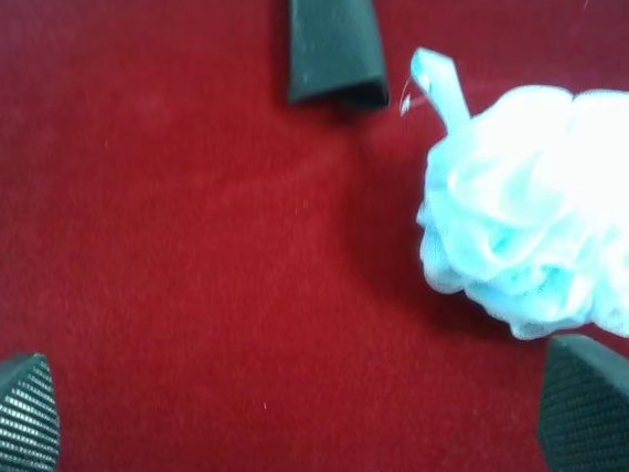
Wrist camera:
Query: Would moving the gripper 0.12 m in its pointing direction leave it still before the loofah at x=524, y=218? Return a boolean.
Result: true
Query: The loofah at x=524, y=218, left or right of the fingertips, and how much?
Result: right: 11.4 cm
